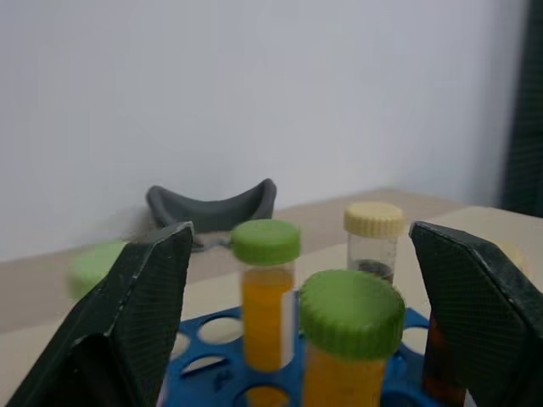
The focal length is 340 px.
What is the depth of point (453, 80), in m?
0.809
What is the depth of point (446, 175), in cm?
86.9
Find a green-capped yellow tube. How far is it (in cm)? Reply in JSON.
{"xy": [353, 347], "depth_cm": 9.6}
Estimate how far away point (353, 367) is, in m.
0.105
